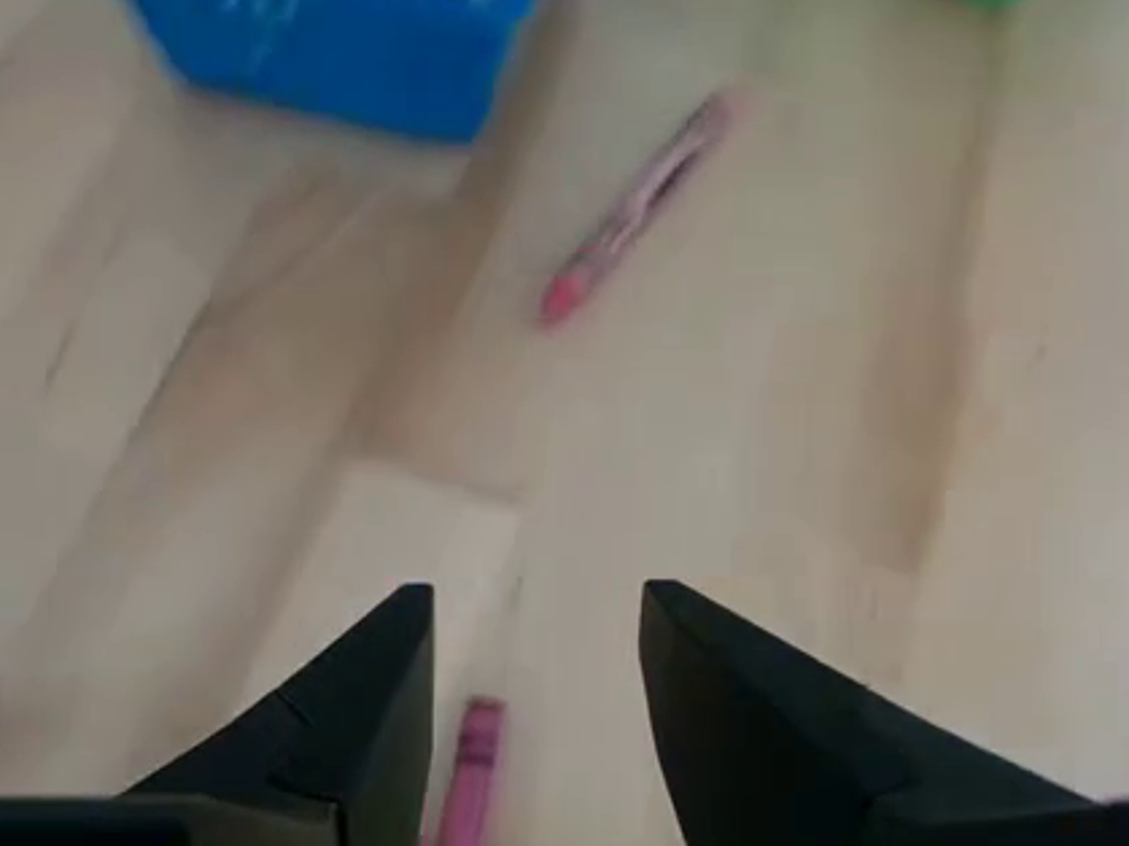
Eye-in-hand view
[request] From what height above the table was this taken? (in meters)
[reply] 0.190 metres.
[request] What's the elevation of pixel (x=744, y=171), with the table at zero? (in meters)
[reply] 0.000 metres.
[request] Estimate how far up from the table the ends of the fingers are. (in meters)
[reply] 0.083 metres.
